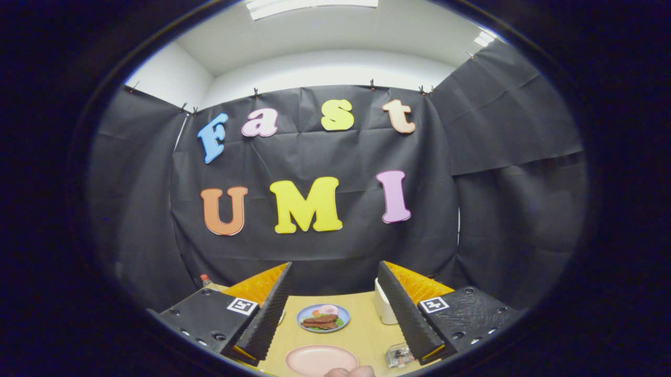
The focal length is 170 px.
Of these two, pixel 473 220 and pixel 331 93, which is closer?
pixel 473 220

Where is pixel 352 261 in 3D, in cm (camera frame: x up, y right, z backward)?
(-40.6, 6.0, -80.0)

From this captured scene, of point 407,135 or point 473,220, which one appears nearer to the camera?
point 473,220

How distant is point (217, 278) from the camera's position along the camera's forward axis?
693 mm

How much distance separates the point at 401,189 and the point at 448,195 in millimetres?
320

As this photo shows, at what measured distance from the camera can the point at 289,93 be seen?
0.866 metres

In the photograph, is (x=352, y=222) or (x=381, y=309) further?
(x=352, y=222)

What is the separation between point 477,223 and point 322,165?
94.2cm

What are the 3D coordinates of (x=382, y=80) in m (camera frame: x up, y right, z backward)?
(0.950, 0.315, -0.951)

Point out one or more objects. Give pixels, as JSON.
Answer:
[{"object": "wire cutlery holder", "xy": [399, 355]}]

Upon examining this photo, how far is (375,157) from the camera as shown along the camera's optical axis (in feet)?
2.895

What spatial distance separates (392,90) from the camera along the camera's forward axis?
941 mm

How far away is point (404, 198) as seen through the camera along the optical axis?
87.2cm

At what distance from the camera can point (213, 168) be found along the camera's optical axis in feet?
2.625

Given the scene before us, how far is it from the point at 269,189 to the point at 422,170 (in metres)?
0.861

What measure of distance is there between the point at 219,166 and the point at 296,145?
0.504 meters

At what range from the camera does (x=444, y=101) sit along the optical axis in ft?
2.722

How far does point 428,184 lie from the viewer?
2.914 ft
